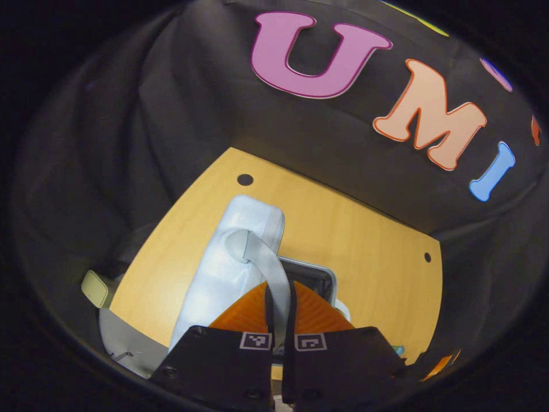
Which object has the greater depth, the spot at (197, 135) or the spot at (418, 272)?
The spot at (197, 135)
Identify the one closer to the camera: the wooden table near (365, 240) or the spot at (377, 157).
The spot at (377, 157)
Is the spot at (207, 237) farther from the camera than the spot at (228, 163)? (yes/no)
No
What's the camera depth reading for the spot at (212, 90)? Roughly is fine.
Approx. 18 in
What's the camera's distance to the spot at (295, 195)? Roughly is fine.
Approx. 23 in
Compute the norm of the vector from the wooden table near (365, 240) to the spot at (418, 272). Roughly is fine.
Approx. 12 in
